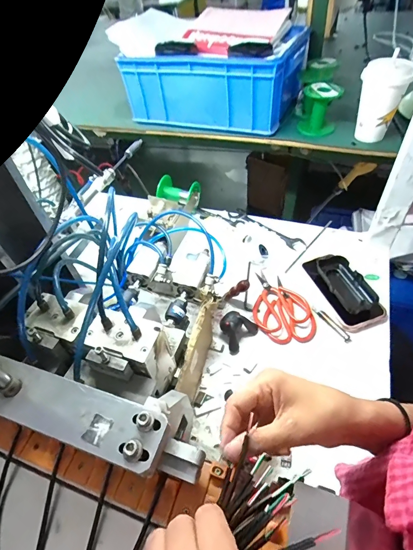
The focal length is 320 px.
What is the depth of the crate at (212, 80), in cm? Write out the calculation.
Opposite edges: (120, 75), (308, 43)
True size across the view ≈ 39.6 cm
Apparent size = √((308 - 120)² + (75 - 43)²) = 191 px
Depth = focal length × true size / apparent size = 320 × 39.6 / 191 = 66.3 cm
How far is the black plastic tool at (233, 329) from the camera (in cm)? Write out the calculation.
Opposite edges: (256, 325), (229, 353)
True size across the view ≈ 5.9 cm
Apparent size = √((256 - 229)² + (353 - 325)²) = 39 px
Depth = focal length × true size / apparent size = 320 × 5.9 / 39 = 48.4 cm
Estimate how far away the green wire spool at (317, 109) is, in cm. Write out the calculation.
Opposite edges: (324, 82), (316, 137)
True size across the view ≈ 10.4 cm
Apparent size = √((324 - 316)² + (137 - 82)²) = 56 px
Depth = focal length × true size / apparent size = 320 × 10.4 / 56 = 59.4 cm
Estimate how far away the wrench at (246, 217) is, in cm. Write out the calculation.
Opposite edges: (236, 211), (304, 245)
True size across the view ≈ 15.6 cm
Apparent size = √((304 - 236)² + (245 - 211)²) = 76 px
Depth = focal length × true size / apparent size = 320 × 15.6 / 76 = 65.7 cm
